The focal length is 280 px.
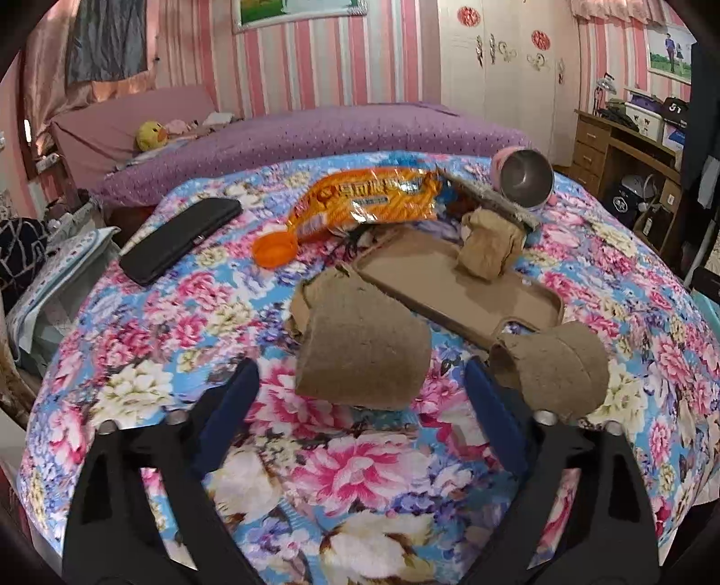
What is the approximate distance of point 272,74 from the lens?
208.2cm

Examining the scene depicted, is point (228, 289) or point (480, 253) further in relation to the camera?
point (228, 289)

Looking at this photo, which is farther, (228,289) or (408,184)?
(408,184)

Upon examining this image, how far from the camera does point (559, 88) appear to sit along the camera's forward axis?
1.61 meters

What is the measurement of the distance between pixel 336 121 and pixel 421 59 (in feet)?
6.63

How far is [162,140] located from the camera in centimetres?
129.1

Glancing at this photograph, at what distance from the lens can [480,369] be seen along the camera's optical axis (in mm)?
94

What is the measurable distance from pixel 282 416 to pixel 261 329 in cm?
6.3

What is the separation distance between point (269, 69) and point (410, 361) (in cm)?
307.0

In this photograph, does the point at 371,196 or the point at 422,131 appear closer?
the point at 371,196

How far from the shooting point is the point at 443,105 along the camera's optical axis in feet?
6.13

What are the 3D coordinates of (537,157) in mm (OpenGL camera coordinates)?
(213, 155, -257)

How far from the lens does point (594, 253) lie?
0.21 metres

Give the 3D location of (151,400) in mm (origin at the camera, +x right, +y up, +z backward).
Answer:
(-123, -68, -120)

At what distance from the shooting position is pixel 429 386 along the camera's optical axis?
5.27 inches

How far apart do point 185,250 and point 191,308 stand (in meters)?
0.09

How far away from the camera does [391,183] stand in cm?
23.0

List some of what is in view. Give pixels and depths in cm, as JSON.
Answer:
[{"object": "floral bedspread", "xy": [351, 473], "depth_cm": 9.3}, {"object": "orange cap", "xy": [275, 250], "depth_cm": 22.4}, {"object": "crumpled brown wad", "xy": [491, 243], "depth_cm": 16.8}, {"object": "orange snack wrapper", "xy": [369, 203], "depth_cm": 22.4}, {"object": "flat cardboard tray", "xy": [450, 288], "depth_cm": 18.7}, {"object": "black phone", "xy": [180, 239], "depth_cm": 24.3}]
